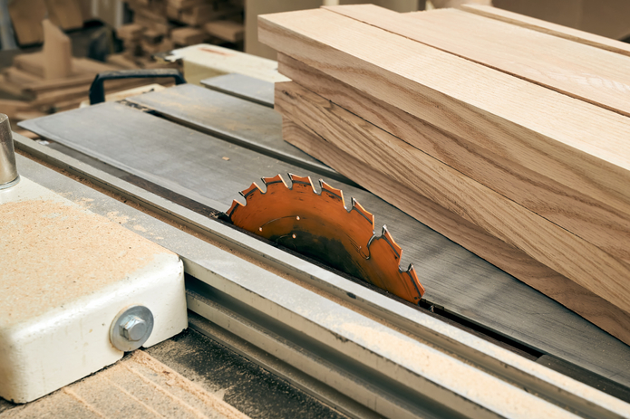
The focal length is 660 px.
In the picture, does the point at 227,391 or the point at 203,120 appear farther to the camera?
the point at 203,120

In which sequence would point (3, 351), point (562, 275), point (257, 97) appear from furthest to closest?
point (257, 97) → point (562, 275) → point (3, 351)

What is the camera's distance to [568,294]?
0.96 m

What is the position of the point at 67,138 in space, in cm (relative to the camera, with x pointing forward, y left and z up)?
(155, 57, 17)

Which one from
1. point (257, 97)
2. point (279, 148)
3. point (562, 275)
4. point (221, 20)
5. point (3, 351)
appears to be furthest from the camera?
point (221, 20)

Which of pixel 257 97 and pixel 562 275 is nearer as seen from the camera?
pixel 562 275

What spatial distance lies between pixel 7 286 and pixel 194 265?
0.23 m

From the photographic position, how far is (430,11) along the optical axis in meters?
1.58

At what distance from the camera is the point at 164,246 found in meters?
0.92

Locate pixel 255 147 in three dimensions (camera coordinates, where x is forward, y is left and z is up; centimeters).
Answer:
(151, 14, 14)

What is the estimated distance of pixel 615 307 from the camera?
0.90 meters

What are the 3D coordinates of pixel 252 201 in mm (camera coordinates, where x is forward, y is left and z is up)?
(1081, 102, 13)

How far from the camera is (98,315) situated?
0.78 metres

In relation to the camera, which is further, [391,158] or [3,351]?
[391,158]

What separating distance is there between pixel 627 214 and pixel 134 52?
16.6ft

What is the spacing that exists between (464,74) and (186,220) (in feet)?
1.67

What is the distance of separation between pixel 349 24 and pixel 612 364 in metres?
0.85

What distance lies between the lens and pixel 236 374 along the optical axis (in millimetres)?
840

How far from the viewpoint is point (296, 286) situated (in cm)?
85

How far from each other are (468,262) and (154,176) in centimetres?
66

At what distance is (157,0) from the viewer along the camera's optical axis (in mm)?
4950

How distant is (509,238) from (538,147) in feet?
0.58

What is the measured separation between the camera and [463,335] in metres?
0.76
